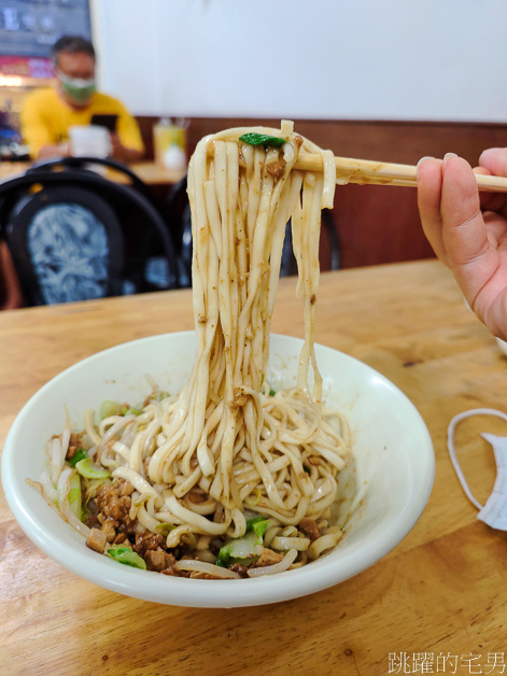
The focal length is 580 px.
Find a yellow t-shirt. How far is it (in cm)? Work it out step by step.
Location: (64, 116)
Endpoints: (20, 117), (136, 123)
Size in pixels = sqrt((136 - 20)**2 + (123 - 117)**2) = 116 px
Physical size ~ 45.2 cm
Depth = focal length * physical size / size in pixels = 580 * 45.2 / 116 = 226.0 cm
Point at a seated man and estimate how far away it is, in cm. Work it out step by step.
Location: (75, 107)
Endpoints: (53, 47), (124, 162)
Size in pixels = sqrt((124 - 53)**2 + (162 - 47)**2) = 135 px
Physical size ~ 52.0 cm
Depth = focal length * physical size / size in pixels = 580 * 52.0 / 135 = 223.4 cm
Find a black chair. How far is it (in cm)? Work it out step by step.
Location: (287, 256)
Endpoints: (167, 222), (339, 250)
Size in pixels = sqrt((339 - 167)**2 + (250 - 222)**2) = 174 px
Physical size ~ 43.9 cm
Depth = focal length * physical size / size in pixels = 580 * 43.9 / 174 = 146.3 cm
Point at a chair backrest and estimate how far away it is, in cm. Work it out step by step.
Location: (66, 245)
Endpoints: (26, 197), (106, 295)
Size in pixels = sqrt((106 - 26)**2 + (295 - 197)**2) = 127 px
Physical size ~ 25.6 cm
Depth = focal length * physical size / size in pixels = 580 * 25.6 / 127 = 116.9 cm
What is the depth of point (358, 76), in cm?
144.2
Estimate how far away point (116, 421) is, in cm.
70.0
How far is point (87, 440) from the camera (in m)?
0.687
